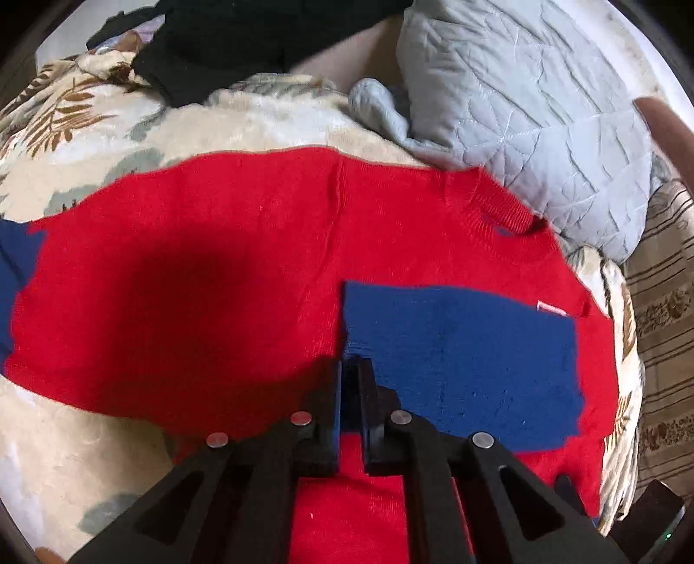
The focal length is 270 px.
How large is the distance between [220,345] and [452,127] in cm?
22.6

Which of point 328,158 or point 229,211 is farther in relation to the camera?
point 328,158

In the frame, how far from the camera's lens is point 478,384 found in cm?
12.3

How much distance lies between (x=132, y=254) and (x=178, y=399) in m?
0.08

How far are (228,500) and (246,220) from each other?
127 millimetres

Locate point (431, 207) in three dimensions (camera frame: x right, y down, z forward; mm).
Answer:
(63, -66, 180)

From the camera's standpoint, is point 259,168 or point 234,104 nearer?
point 259,168

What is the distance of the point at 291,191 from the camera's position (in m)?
0.15

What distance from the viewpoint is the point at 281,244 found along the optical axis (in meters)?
0.13

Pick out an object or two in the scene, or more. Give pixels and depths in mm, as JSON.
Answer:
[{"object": "blue sleeve cuff", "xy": [354, 343], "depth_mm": 120}, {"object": "red sweater", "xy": [217, 269], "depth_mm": 116}]

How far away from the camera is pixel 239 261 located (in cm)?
12.1

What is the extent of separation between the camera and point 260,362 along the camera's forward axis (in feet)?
0.35

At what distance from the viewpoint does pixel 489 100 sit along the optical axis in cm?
15.9

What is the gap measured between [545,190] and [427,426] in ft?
0.93

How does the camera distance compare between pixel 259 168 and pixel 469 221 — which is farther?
pixel 469 221

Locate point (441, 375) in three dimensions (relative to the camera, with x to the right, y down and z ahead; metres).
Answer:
(0.047, 0.038, 0.120)

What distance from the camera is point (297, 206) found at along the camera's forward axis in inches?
5.61

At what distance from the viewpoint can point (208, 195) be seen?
5.15 inches
